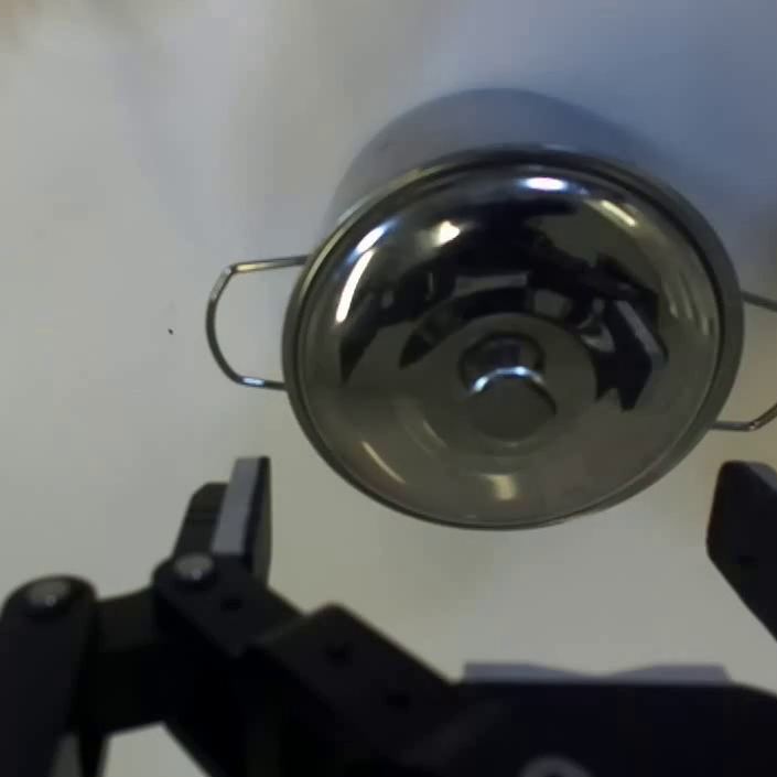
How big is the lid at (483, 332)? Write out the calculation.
Actual span ≈ 9.2 cm
Endpoints: (295, 291), (731, 388)
Span in pixels = sqrt((731 - 295)^2 + (388 - 291)^2) = 447 px
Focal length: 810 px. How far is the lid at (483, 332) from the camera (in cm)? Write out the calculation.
Distance = focal length * actual span / span in pixels = 810 * 9.2 / 447 = 16.7 cm
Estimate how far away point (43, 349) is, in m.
0.268
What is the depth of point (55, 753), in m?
0.082
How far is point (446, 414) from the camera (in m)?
0.169
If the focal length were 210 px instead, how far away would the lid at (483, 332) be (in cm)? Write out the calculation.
Distance = focal length * actual span / span in pixels = 210 * 9.2 / 447 = 4.3 cm
